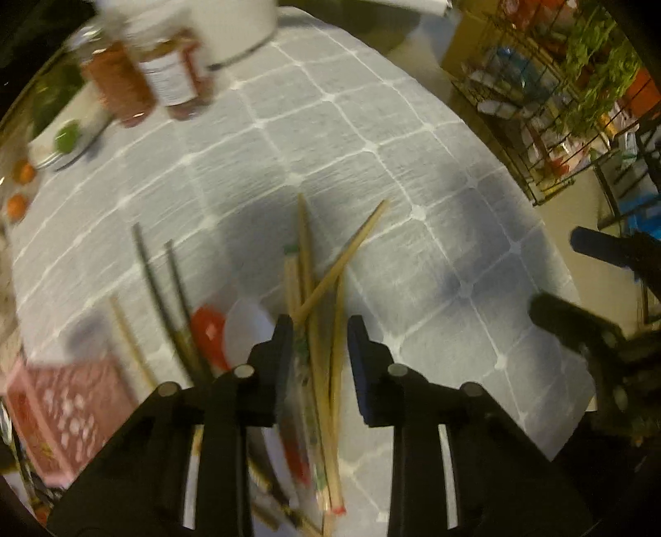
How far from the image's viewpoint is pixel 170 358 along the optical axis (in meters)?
0.154

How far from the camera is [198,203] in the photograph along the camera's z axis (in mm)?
183

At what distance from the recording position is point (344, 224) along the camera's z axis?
184mm

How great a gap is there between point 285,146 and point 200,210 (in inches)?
3.44

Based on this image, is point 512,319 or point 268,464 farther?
point 512,319

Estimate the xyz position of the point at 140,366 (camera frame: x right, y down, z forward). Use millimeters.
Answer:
(-140, 83, 150)

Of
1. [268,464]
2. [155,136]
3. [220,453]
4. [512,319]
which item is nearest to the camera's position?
[220,453]

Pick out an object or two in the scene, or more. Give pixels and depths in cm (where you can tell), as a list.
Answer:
- grey checked tablecloth (372, 136): 20.5 cm
- pink perforated basket (62, 409)

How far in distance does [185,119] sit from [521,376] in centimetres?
40.4

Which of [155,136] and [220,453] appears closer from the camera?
[220,453]

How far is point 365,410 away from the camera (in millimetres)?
74

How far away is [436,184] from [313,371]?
0.583 ft

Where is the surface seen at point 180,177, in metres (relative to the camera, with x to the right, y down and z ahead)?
(-0.119, -0.071, 0.188)

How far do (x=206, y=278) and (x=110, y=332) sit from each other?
108 millimetres

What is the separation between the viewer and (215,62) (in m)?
0.222

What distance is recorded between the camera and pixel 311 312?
16.2cm

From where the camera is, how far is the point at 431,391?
70 mm

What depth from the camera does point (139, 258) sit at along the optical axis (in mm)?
170
